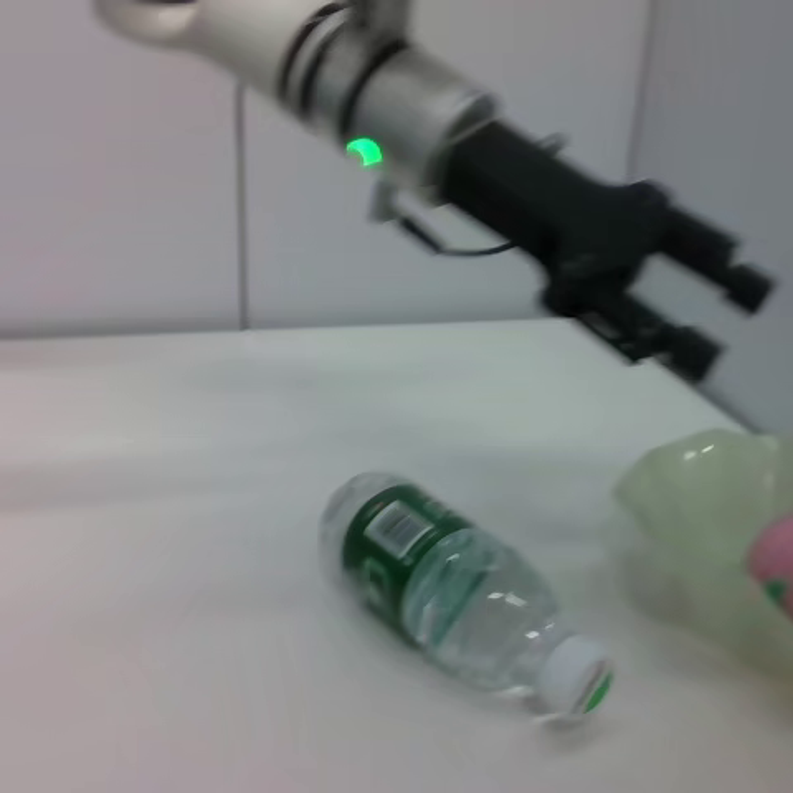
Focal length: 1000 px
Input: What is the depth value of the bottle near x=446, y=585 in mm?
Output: It's 452 millimeters away.
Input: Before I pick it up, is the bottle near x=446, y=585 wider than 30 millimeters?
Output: Yep.
